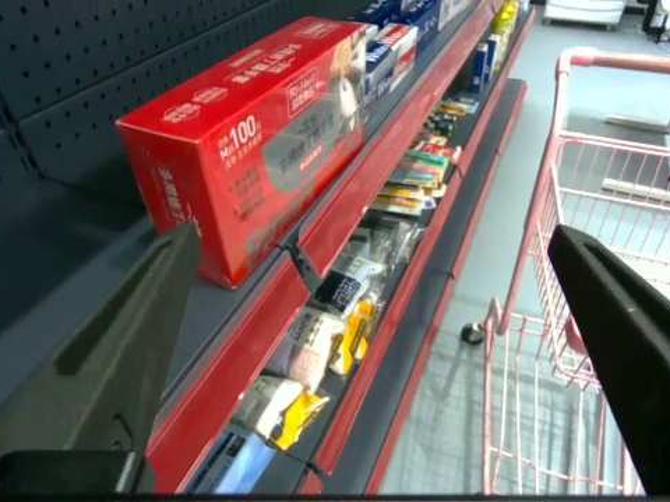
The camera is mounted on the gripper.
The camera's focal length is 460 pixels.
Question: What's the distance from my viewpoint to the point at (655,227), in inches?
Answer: 67.7 inches.

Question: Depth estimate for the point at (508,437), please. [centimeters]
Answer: 117.1 centimeters.

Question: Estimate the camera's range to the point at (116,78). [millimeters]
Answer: 571 millimeters.

